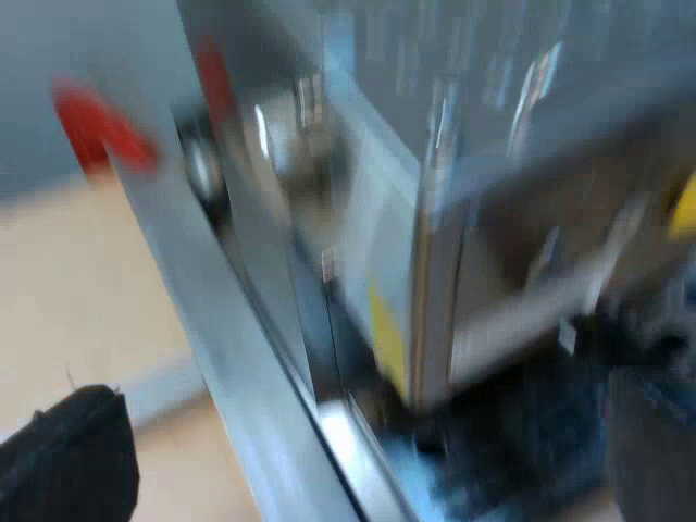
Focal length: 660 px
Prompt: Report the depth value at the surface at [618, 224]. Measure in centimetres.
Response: About 21.6 cm

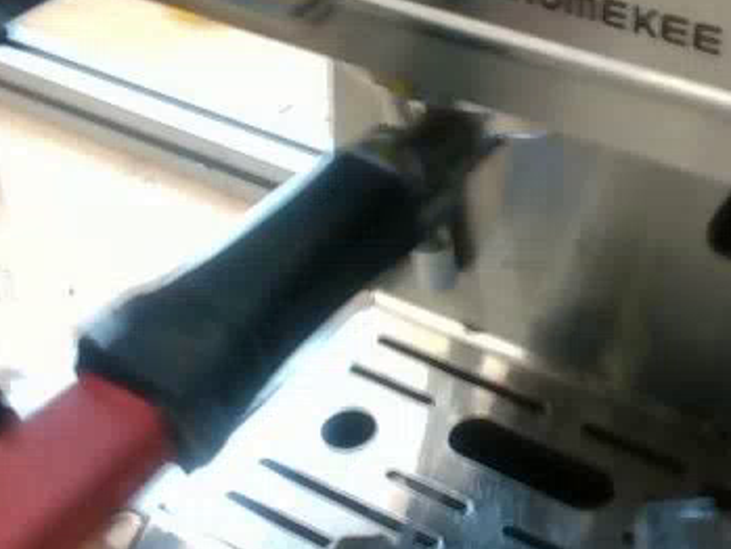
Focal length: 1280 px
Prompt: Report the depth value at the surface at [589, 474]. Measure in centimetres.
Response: About 37.8 cm

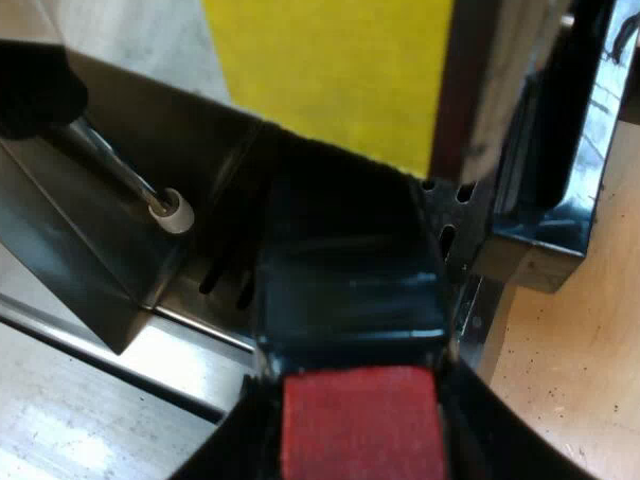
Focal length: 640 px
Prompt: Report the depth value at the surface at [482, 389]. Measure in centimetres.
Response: About 9.7 cm

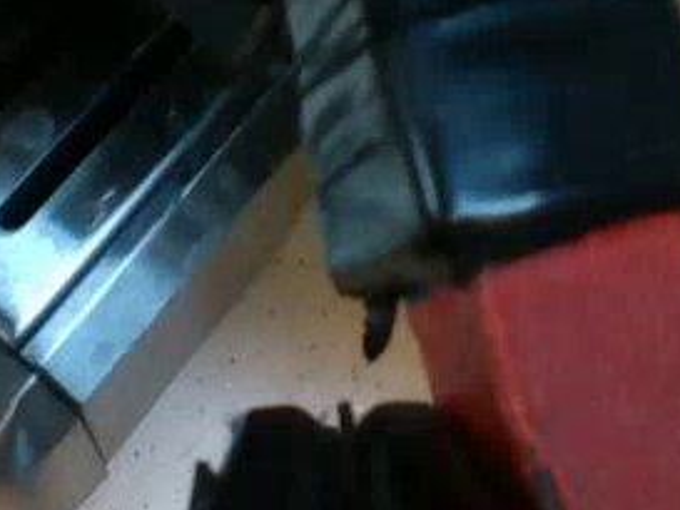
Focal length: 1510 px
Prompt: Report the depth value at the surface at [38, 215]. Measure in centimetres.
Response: About 23.6 cm

